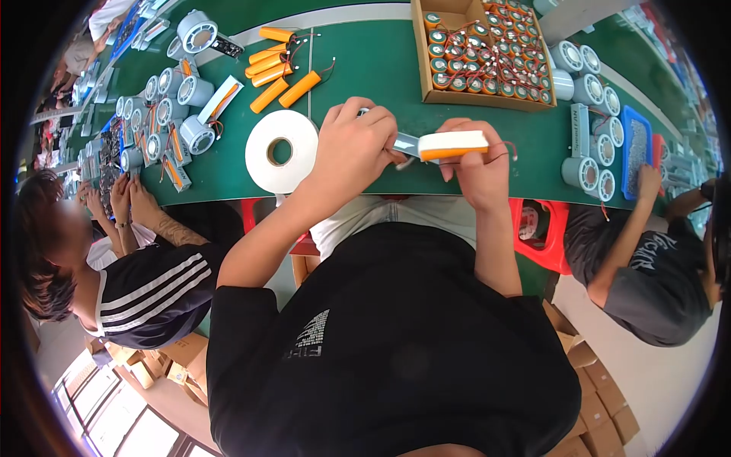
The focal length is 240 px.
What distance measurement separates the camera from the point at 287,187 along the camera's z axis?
0.34 metres

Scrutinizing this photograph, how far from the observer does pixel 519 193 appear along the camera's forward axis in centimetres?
34.1

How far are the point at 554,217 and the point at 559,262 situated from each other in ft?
0.54

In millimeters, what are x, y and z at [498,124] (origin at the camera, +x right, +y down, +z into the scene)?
(195, -167, 302)

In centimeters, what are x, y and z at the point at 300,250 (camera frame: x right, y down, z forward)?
(-31.3, 8.3, 97.4)

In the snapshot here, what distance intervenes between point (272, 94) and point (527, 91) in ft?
1.24

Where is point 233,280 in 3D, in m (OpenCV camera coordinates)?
(-0.202, 0.072, 0.292)

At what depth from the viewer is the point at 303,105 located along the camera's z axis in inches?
12.64

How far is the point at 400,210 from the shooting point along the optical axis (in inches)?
18.56

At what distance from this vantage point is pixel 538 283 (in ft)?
3.62

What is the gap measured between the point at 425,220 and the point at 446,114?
22.1 centimetres

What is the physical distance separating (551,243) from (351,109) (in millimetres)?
824

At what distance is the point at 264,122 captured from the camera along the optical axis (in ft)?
1.03

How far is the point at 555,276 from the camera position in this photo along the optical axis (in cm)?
110.6

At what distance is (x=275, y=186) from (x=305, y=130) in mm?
99

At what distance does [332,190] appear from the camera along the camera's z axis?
258 mm

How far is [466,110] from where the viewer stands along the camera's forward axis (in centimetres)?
30.0
